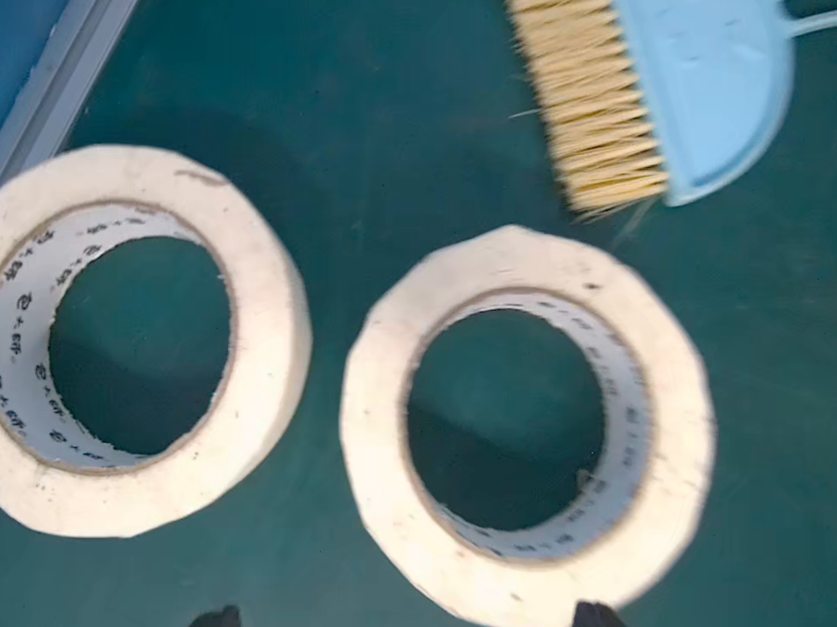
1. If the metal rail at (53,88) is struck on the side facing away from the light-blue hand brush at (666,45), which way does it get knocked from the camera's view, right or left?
right
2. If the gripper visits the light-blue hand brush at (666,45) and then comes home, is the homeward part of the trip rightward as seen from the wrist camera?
no
